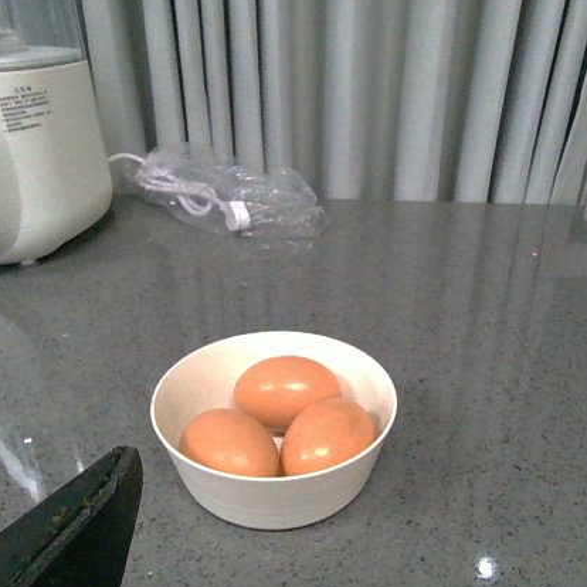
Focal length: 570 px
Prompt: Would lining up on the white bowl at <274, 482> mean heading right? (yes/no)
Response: no

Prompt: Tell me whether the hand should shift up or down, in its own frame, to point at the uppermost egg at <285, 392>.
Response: Shift down.

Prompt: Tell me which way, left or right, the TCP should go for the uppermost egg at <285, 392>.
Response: I'd say left.

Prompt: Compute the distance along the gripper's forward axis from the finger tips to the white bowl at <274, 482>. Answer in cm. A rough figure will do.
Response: 9cm more.

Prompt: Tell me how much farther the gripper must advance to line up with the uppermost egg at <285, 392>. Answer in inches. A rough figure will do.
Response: 6in in the pointing direction.

